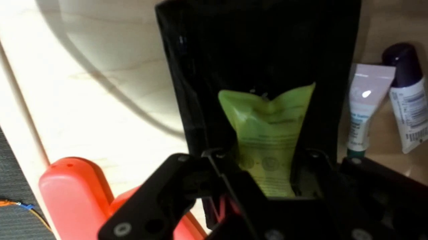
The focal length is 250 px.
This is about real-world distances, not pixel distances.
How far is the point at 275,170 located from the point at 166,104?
0.079m

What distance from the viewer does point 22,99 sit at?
0.151 metres

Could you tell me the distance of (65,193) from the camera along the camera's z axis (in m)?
0.167

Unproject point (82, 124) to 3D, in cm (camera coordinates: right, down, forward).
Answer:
(-8.8, 0.3, 16.2)

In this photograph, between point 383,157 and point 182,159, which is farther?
point 383,157

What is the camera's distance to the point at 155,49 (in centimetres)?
14.1

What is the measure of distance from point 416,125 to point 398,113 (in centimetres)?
1.4

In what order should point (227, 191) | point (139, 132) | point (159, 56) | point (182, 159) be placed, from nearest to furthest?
point (227, 191), point (182, 159), point (159, 56), point (139, 132)

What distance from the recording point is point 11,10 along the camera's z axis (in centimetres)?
12.8

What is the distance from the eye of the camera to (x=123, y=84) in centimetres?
15.0

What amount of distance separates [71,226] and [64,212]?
0.015m

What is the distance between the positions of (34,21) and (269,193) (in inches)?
6.42

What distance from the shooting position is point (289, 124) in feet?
0.454

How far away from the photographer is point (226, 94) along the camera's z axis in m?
0.141

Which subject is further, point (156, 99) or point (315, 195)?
point (156, 99)

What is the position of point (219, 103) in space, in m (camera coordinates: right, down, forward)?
(0.002, -0.010, 0.148)

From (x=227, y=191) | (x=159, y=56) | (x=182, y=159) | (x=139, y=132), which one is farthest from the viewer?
(x=139, y=132)

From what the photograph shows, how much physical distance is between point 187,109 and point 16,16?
4.02 inches

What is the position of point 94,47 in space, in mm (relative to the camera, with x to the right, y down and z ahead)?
(-69, -41, 139)

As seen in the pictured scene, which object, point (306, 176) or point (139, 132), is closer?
point (306, 176)

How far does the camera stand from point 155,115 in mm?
161

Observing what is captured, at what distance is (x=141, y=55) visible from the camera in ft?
0.467

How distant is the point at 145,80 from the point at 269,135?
8.1cm
